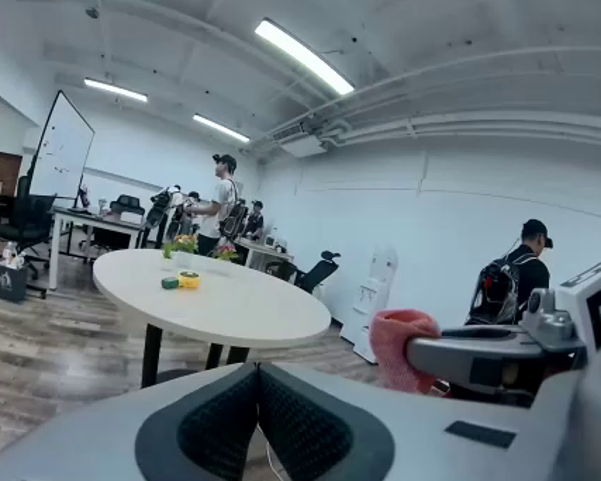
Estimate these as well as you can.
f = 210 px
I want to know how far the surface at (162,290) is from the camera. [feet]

1.8 ft

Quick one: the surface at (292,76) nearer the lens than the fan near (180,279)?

no

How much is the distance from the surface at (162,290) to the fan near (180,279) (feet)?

0.3 ft

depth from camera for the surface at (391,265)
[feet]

9.3 ft

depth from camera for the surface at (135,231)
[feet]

5.2 ft

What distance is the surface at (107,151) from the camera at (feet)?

11.0 ft

